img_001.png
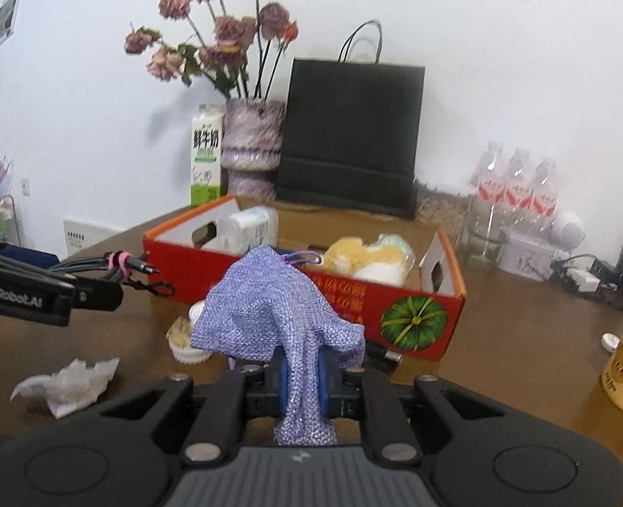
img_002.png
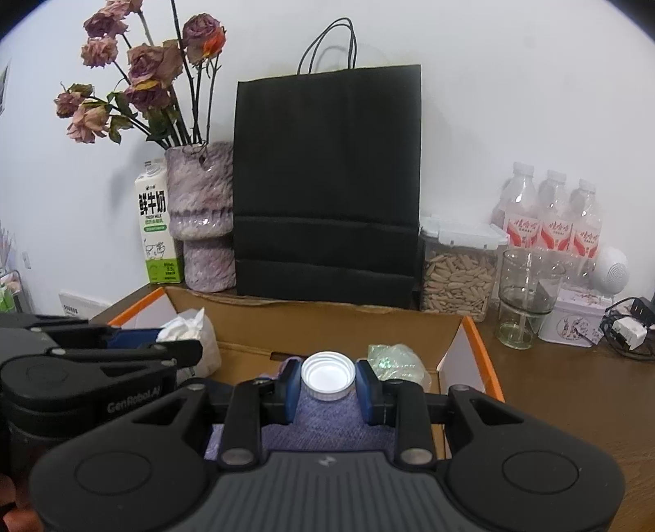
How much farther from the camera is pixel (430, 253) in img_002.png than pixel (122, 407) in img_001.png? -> 30 cm
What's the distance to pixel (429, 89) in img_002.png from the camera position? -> About 36 cm
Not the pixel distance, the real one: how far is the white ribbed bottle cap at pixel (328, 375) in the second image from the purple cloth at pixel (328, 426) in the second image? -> About 2 cm
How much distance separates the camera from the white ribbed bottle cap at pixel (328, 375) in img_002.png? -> About 13 cm
